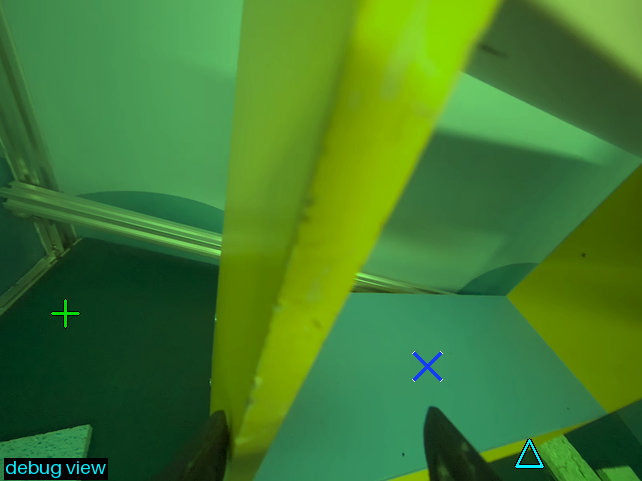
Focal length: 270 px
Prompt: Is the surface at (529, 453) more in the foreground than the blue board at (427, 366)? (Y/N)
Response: N

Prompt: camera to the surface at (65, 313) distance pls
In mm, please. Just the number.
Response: 373

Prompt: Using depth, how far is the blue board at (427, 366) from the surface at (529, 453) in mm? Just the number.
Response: 313

